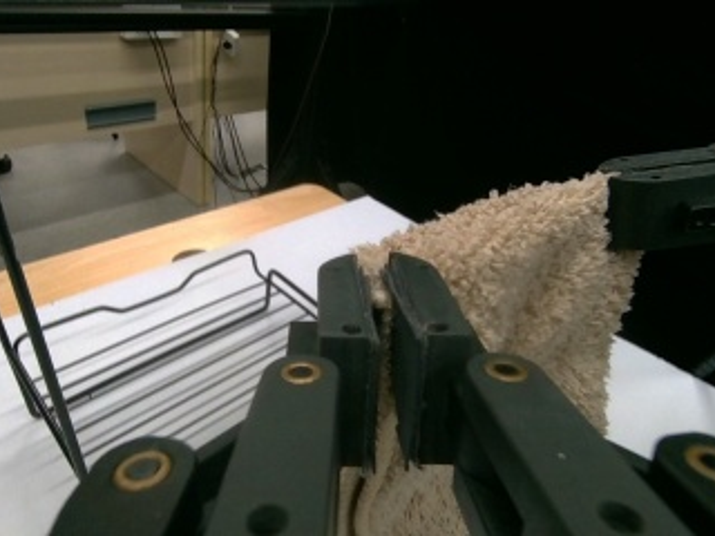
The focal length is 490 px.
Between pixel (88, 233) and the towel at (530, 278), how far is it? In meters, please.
roughly 1.625 meters
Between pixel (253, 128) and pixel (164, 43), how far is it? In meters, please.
roughly 0.547 meters
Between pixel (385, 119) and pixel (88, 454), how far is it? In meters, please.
roughly 1.401 meters
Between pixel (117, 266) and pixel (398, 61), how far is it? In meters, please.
roughly 1.194 meters
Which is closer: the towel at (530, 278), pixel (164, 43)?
The towel at (530, 278) is closer to the camera.
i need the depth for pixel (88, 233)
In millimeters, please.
About 1491 millimeters.
